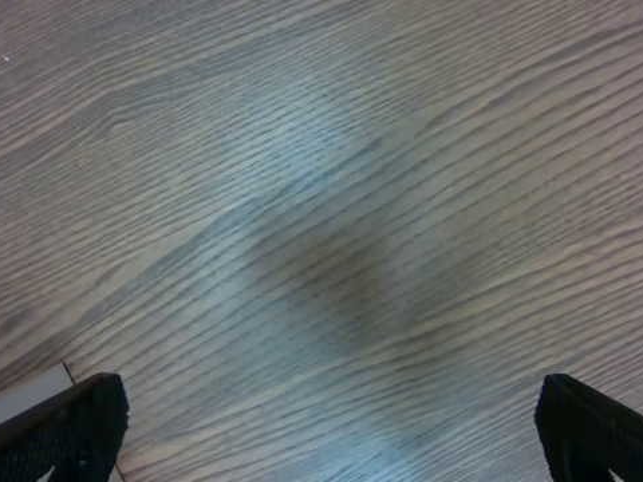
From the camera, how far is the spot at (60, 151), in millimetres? 281
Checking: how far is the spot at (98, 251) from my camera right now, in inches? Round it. 11
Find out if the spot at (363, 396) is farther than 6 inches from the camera Yes
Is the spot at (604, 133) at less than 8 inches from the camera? No
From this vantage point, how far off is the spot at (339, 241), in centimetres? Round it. 29
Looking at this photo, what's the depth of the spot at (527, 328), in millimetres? 293
